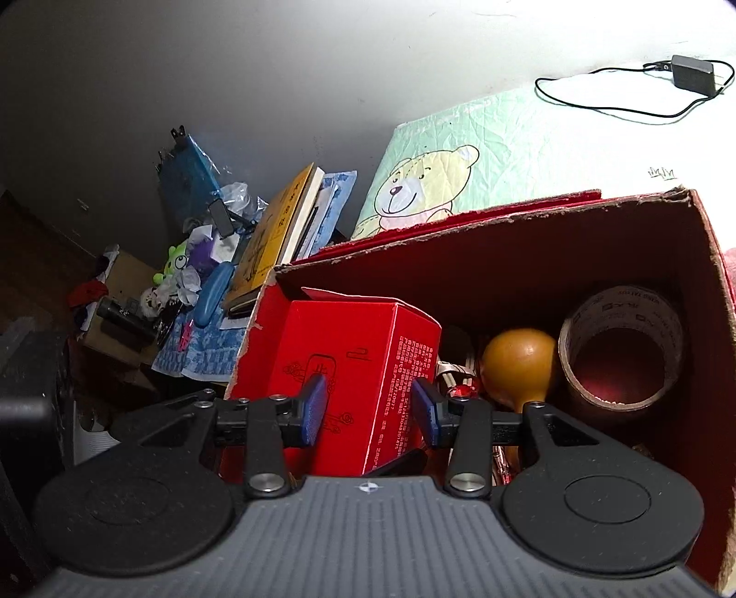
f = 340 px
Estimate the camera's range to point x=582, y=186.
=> Approximately 11.6 inches
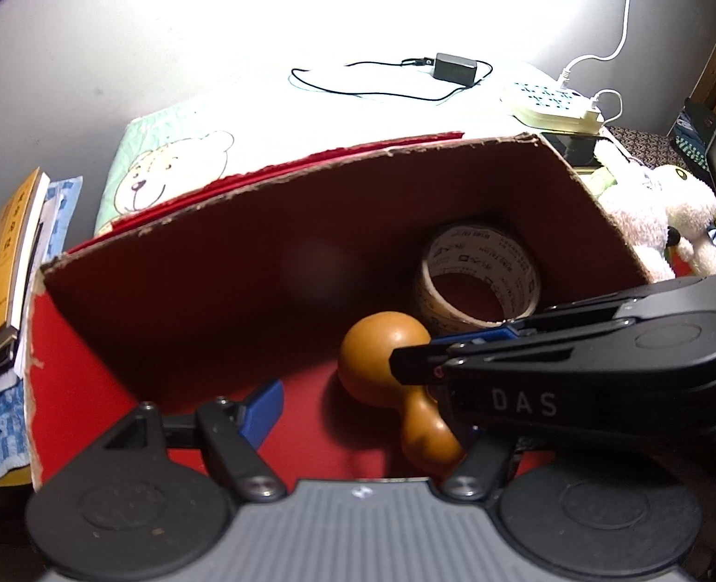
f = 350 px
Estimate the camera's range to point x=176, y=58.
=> Approximately 14.8 inches
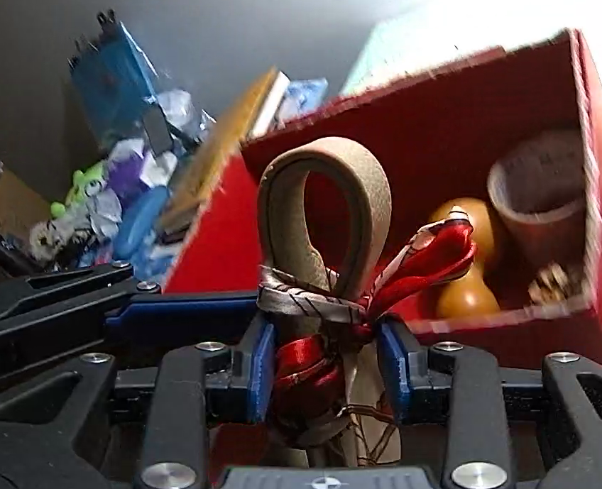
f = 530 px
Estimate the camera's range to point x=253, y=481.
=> Approximately 2.3 inches
